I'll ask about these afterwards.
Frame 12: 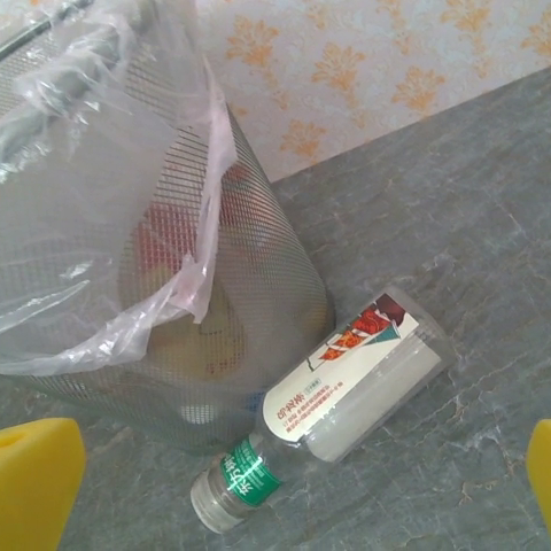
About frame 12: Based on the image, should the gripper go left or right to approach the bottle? right
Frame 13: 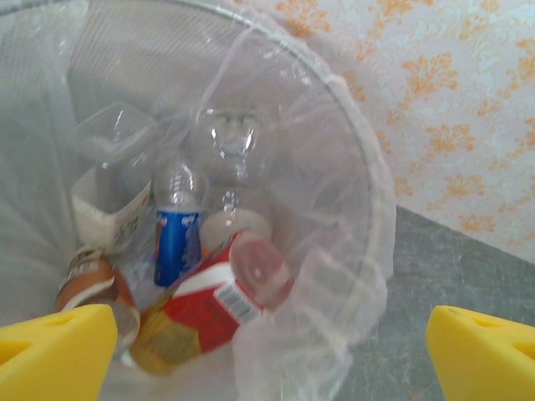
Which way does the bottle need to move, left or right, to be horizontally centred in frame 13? right
